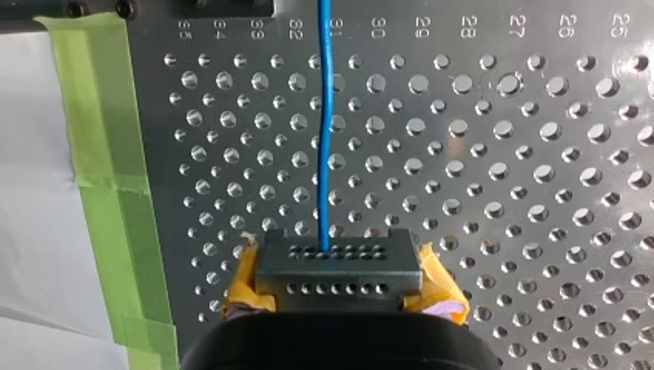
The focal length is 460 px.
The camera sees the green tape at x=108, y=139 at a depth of 27.3 centimetres.
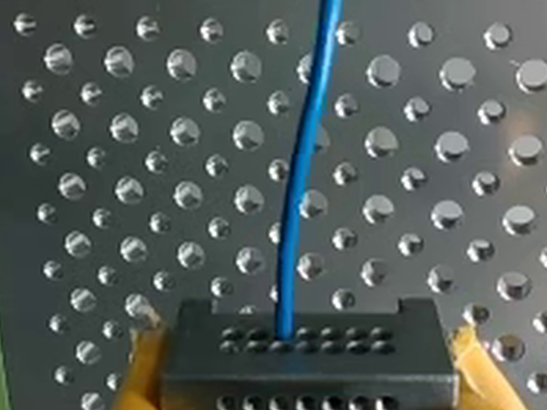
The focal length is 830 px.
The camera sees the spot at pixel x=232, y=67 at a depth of 24.2 centimetres.
